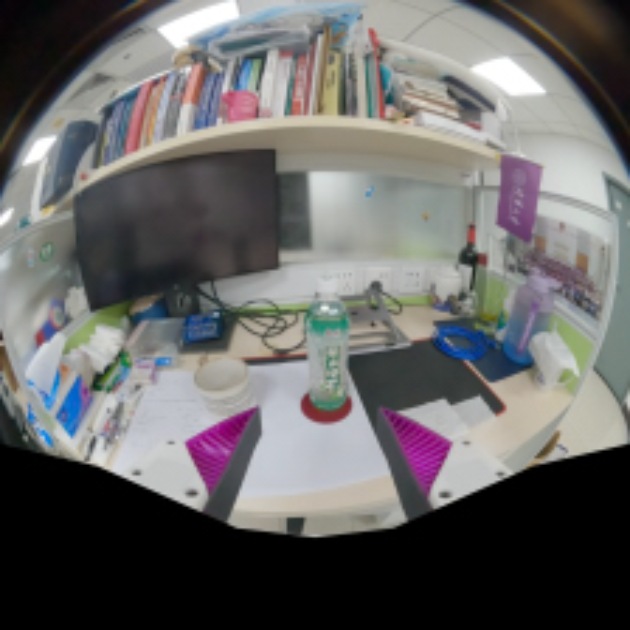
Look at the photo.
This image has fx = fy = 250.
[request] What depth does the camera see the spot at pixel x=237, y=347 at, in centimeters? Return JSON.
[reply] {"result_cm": 58.4}
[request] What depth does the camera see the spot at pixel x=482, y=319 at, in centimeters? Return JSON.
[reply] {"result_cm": 61.7}
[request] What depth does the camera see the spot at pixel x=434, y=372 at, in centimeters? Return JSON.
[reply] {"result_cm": 45.6}
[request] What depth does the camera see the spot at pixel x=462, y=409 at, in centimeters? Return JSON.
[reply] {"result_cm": 35.5}
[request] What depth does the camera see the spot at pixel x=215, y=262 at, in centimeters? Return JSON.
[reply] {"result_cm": 56.3}
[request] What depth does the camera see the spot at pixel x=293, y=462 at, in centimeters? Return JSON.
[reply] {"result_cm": 29.5}
